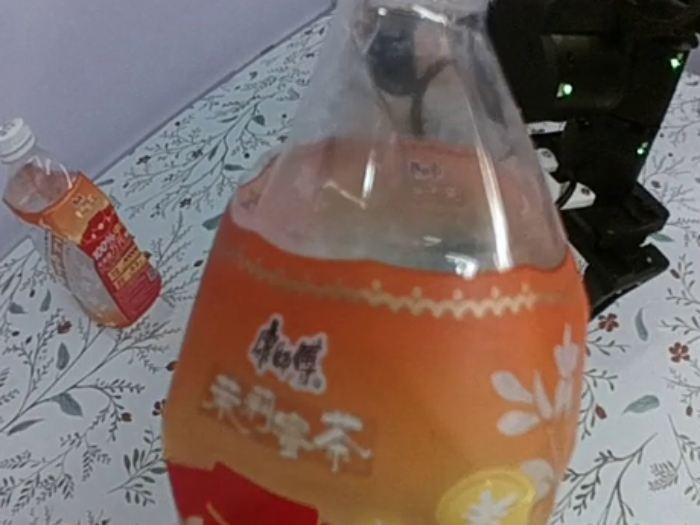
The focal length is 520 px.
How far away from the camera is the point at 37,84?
506mm

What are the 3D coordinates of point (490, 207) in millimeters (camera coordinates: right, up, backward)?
(17, 7, -62)

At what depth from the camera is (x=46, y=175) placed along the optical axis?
32.9 cm

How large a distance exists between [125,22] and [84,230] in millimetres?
382

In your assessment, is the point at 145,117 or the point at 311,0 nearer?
the point at 145,117

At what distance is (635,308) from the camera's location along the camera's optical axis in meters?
0.37

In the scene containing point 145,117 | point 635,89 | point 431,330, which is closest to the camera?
point 431,330

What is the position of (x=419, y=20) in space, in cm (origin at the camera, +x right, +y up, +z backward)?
(1.0, 3.4, -6.7)

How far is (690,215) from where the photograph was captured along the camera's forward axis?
0.43 m

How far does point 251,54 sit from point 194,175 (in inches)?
12.92

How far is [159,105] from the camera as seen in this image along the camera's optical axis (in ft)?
2.20

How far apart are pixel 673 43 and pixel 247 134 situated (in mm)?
488

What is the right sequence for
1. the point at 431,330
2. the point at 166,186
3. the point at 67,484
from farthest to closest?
the point at 166,186, the point at 67,484, the point at 431,330

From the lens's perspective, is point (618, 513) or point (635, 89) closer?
point (635, 89)

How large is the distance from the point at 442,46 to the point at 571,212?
0.26m

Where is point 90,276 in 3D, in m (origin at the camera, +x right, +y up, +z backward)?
(-0.197, -0.012, -0.362)

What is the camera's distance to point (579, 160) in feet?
0.94

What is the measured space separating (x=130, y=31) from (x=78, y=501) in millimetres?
554

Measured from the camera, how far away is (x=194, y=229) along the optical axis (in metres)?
0.50

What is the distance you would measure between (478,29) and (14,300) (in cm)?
55.0

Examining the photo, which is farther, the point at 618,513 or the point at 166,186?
the point at 166,186

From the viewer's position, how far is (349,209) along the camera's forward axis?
0.06 meters

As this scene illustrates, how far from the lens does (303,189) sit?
0.06 meters
